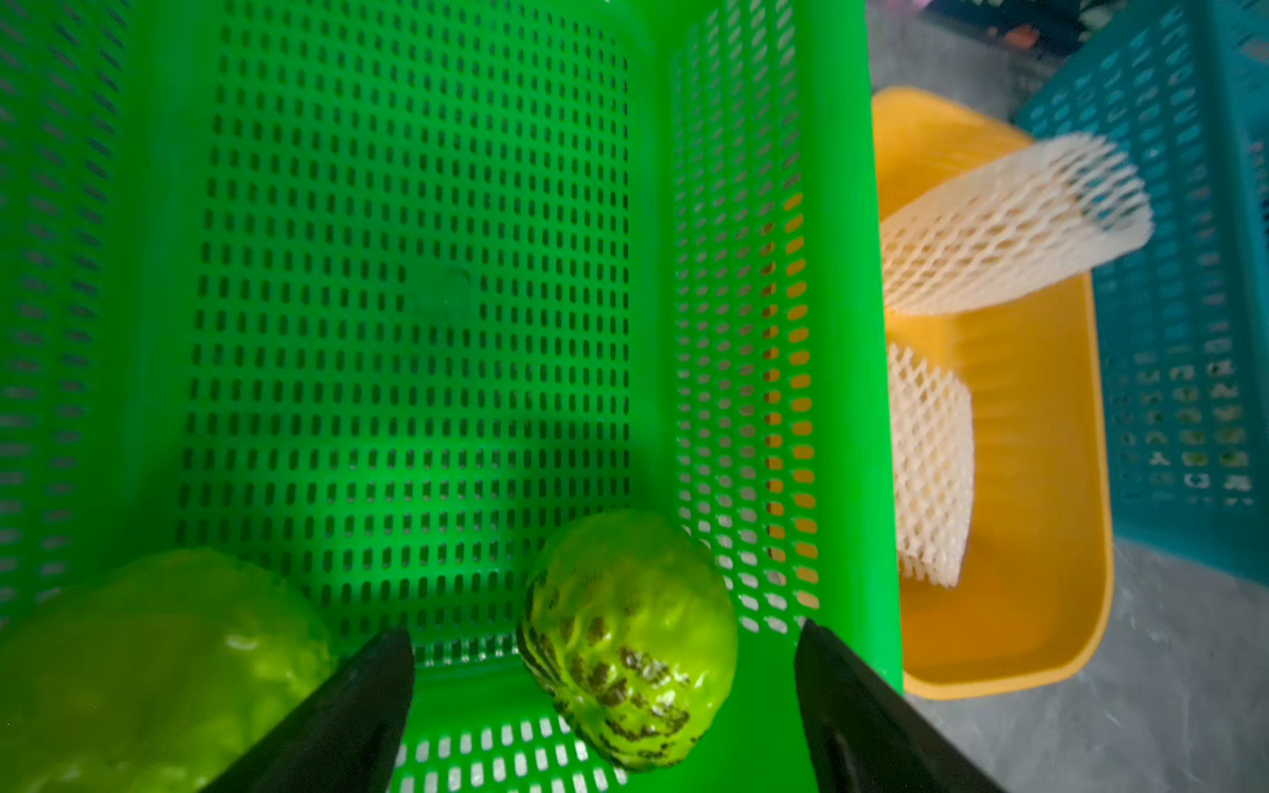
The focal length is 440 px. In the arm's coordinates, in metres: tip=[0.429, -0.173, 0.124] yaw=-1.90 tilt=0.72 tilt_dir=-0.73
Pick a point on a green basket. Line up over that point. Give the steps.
Green basket: at (443, 276)
Going straight down, the gripper lands at: (572, 606)
Offset right in the picture ≈ -0.044 m
Offset up in the picture ≈ 0.114 m
Picture right, in the arm's axes = (cos(yaw), sin(yaw)) = (cos(-1.90), sin(-1.90)) = (-0.323, -0.946)
Picture up, in the arm's axes = (-sin(yaw), cos(yaw)) = (0.946, -0.323)
Move = offset right * picture right + offset up * picture up = -0.044 * (-0.323, -0.946) + 0.114 * (0.946, -0.323) = (0.122, 0.005) m
Target = tip + move = (0.429, -0.173) + (0.122, 0.005) = (0.551, -0.168) m
Length of the move = sqrt(0.122^2 + 0.005^2) = 0.122 m
Already lined up (within 0.02 m)? 0.122 >= 0.02, so no
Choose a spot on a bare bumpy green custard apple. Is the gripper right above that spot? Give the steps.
Bare bumpy green custard apple: at (628, 626)
Going straight down, the gripper lands at: (572, 606)
Offset right in the picture ≈ 0.014 m
Offset up in the picture ≈ -0.004 m
Picture right, in the arm's axes = (cos(yaw), sin(yaw)) = (cos(-1.90), sin(-1.90)) = (-0.323, -0.946)
Picture up, in the arm's axes = (-sin(yaw), cos(yaw)) = (0.946, -0.323)
Move = offset right * picture right + offset up * picture up = 0.014 * (-0.323, -0.946) + (-0.004) * (0.946, -0.323) = (-0.008, -0.012) m
Target = tip + move = (0.429, -0.173) + (-0.008, -0.012) = (0.421, -0.185) m
Length of the move = sqrt((-0.008)^2 + (-0.012)^2) = 0.014 m
Lined up (within 0.02 m)? 0.014 < 0.02, so yes
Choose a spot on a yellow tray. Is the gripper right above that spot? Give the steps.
Yellow tray: at (1002, 634)
Going straight down, the gripper lands at: (572, 606)
Offset right in the picture ≈ 0.218 m
Offset up in the picture ≈ -0.033 m
Picture right, in the arm's axes = (cos(yaw), sin(yaw)) = (cos(-1.90), sin(-1.90)) = (-0.323, -0.946)
Picture up, in the arm's axes = (-sin(yaw), cos(yaw)) = (0.946, -0.323)
Move = offset right * picture right + offset up * picture up = 0.218 * (-0.323, -0.946) + (-0.033) * (0.946, -0.323) = (-0.102, -0.196) m
Target = tip + move = (0.429, -0.173) + (-0.102, -0.196) = (0.327, -0.369) m
Length of the move = sqrt((-0.102)^2 + (-0.196)^2) = 0.221 m
Lined up (within 0.02 m)? 0.221 >= 0.02, so no
